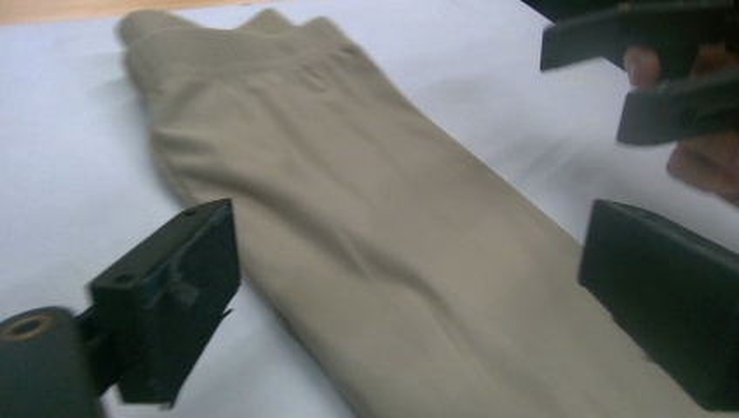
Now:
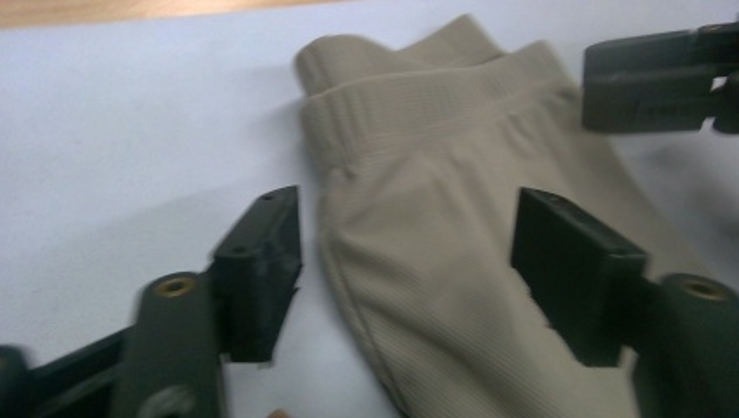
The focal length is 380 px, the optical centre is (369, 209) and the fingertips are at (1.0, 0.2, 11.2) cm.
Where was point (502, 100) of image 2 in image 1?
[295, 55]
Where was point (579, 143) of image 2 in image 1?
[365, 80]
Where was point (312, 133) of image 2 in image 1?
[133, 71]
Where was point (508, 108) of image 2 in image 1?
[300, 60]
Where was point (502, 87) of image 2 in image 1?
[294, 47]
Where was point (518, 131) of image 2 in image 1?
[310, 74]
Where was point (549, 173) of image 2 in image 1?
[344, 101]
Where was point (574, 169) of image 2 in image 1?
[366, 98]
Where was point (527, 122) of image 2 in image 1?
[317, 69]
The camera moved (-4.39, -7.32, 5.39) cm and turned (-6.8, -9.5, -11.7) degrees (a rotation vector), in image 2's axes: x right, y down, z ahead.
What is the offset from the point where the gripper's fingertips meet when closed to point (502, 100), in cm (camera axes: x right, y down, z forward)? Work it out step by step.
Match in image 1: (295, 55)
Lens distortion: small
Corrected for the turn = (295, 55) rotated by (6.8, 9.5, 11.7) degrees = (395, -4)
Parallax in x = 395 - 502 = -107 px
Pixels from centre = 395 - 369 = 26 px
Depth = (focal length * move right - pixels from centre * move ahead) / parallax = (380 * (-4.39) - 26 * 5.39) / (-107) = (-1668.2 - 140.14) / (-107) = -1808.34 / (-107) = 16.9 cm
Right of the camera = (x - centre x) * depth / focal length = (502 - 369) * 16.9 / 380 = 5.9 cm
Down from the camera = (y - centre y) * depth / focal length = (100 - 209) * 16.9 / 380 = -4.8 cm
Offset = (right, down, depth) - fingertips = (5.9, -4.8, 16.9) - (1.0, 0.2, 11.2) = (4.9, -5.0, 5.7) cm
Between the fingers? no
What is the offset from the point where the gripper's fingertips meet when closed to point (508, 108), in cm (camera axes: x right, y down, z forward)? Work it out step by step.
Match in image 1: (300, 60)
Lens distortion: small
Corrected for the turn = (300, 60) rotated by (6.8, 9.5, 11.7) degrees = (399, 2)
Parallax in x = 399 - 508 = -109 px
Pixels from centre = 399 - 369 = 30 px
Depth = (focal length * move right - pixels from centre * move ahead) / parallax = (380 * (-4.39) - 30 * 5.39) / (-109) = (-1668.2 - 161.7) / (-109) = -1829.9 / (-109) = 16.8 cm
Right of the camera = (x - centre x) * depth / focal length = (508 - 369) * 16.8 / 380 = 6.1 cm
Down from the camera = (y - centre y) * depth / focal length = (108 - 209) * 16.8 / 380 = -4.5 cm
Offset = (right, down, depth) - fingertips = (6.1, -4.5, 16.8) - (1.0, 0.2, 11.2) = (5.1, -4.7, 5.6) cm
Between the fingers? no
